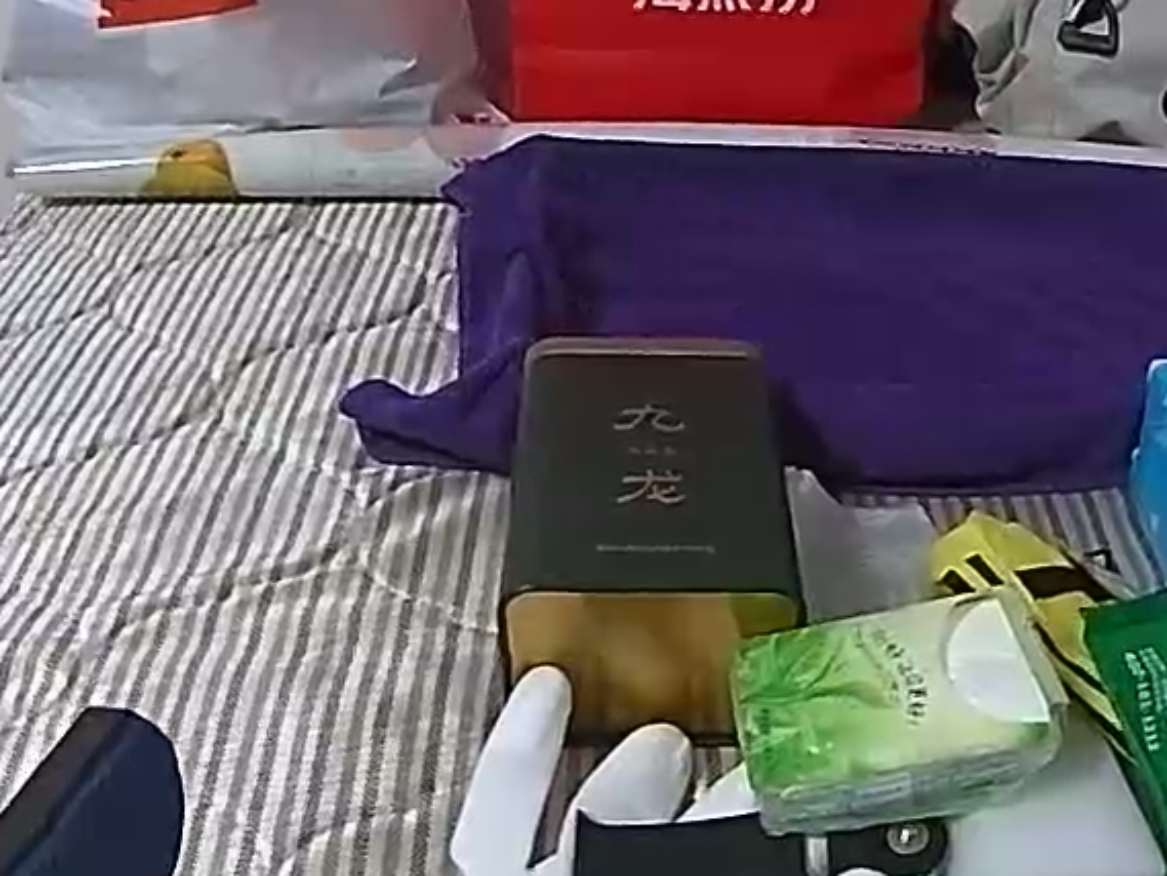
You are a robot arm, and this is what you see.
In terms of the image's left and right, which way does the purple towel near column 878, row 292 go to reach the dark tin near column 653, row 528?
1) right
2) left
2

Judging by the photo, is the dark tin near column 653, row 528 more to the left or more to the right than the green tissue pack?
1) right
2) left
2

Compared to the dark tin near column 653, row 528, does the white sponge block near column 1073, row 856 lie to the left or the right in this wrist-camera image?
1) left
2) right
2

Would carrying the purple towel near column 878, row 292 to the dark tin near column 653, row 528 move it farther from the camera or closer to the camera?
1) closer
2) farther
1

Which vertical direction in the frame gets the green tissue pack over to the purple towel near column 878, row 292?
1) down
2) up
2

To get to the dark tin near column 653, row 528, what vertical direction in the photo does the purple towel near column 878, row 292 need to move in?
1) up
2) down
2

